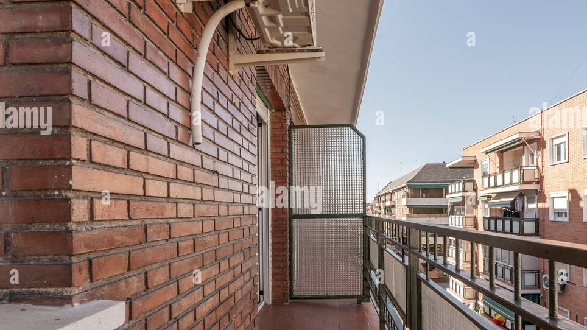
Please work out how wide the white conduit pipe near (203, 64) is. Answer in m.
Just about 0.04 m.
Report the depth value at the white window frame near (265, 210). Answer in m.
The depth is 4.34 m.
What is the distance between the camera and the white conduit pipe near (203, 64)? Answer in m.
Roughly 1.62 m.
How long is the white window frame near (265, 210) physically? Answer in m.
Somewhere around 2.10 m.
